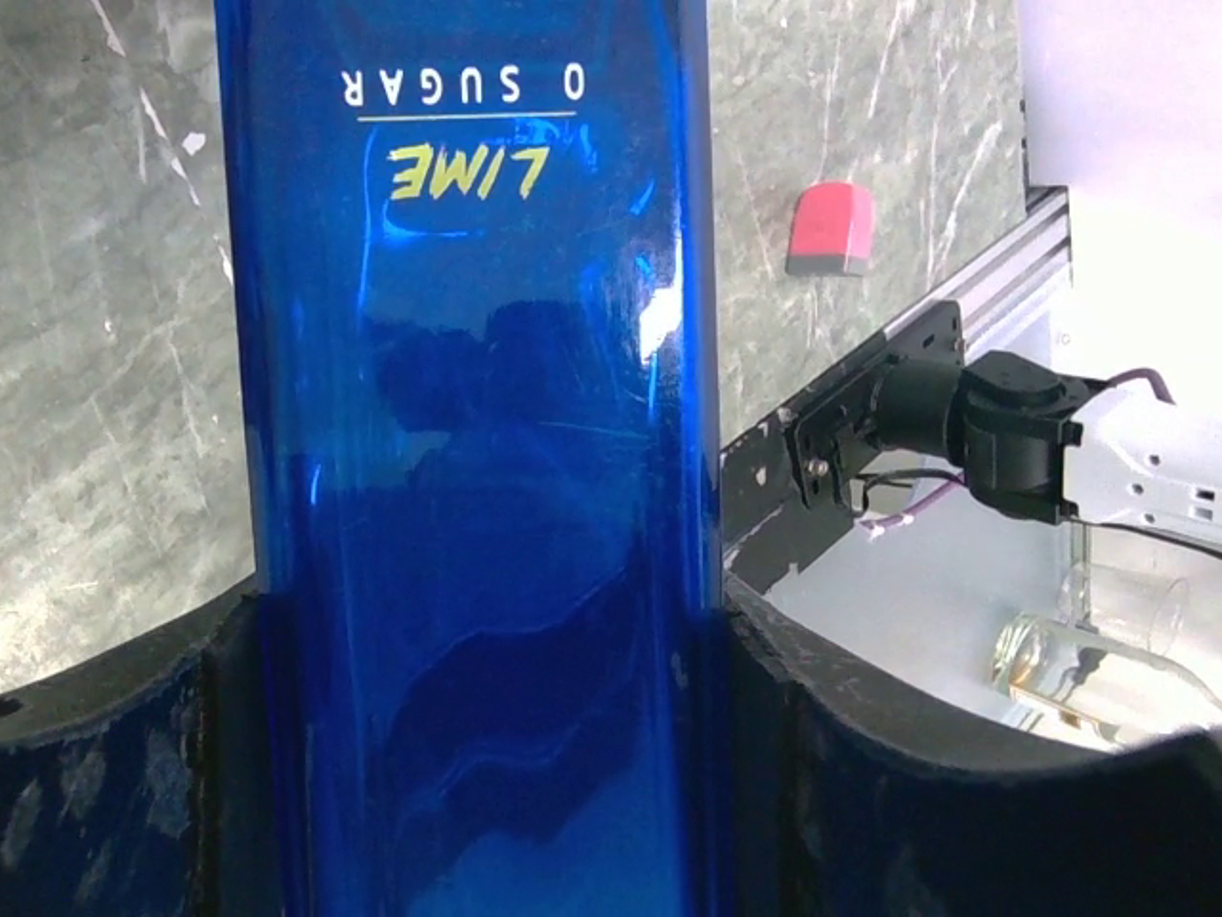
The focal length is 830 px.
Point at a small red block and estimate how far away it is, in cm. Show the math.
Position in the image: (831, 228)
Endpoints: (829, 180), (829, 276)
Span in pixels = 276 - 180 = 96 px
Actual span ≈ 5.5 cm
Depth = focal length * actual span / span in pixels = 830 * 5.5 / 96 = 47.6 cm
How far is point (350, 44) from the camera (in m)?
0.10
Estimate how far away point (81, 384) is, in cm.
29.2
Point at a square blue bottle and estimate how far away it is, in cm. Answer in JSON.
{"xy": [476, 478], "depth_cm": 10.9}
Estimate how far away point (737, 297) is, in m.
0.48
